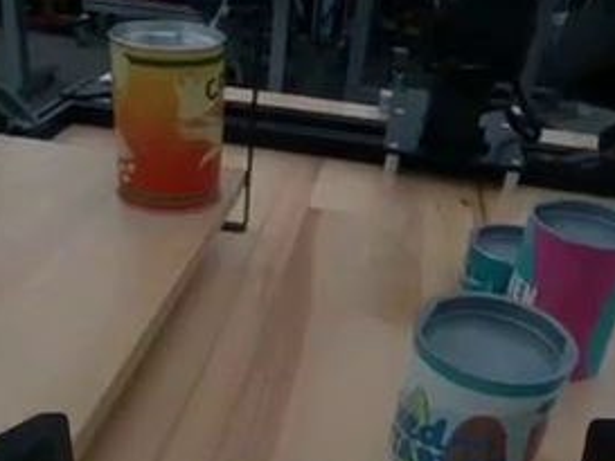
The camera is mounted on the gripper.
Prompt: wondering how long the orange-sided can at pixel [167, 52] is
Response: About 10.8 cm.

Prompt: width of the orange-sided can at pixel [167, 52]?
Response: Something like 6.1 cm.

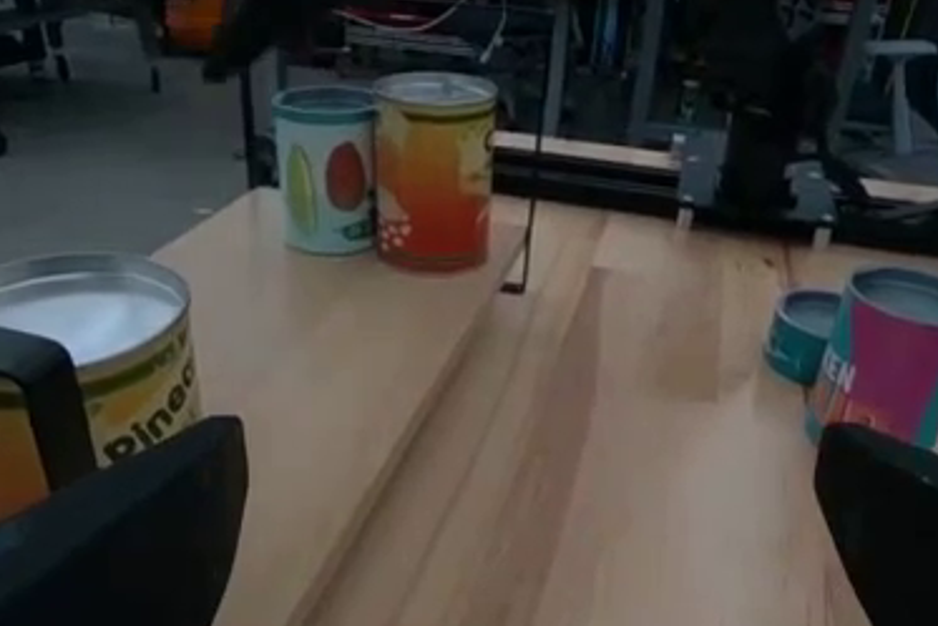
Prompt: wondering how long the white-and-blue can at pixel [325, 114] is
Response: About 9.5 cm.

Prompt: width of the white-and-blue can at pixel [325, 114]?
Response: Something like 5.3 cm.

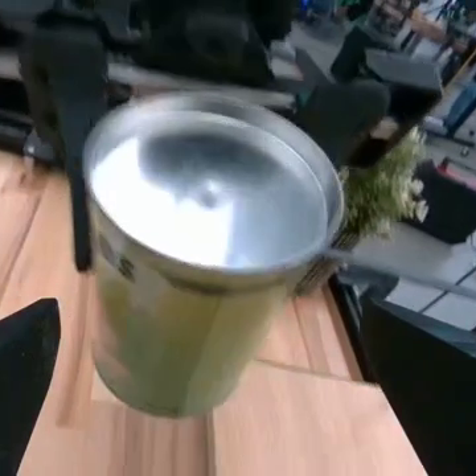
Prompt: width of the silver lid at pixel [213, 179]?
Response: Something like 7.0 cm.

